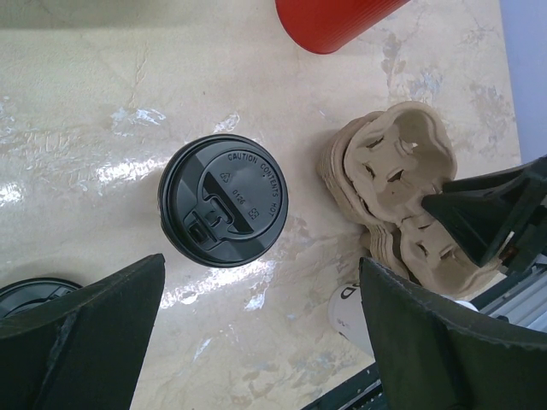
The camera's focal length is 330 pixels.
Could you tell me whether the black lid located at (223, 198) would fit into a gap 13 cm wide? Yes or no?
yes

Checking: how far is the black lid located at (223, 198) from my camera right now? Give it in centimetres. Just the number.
21.4

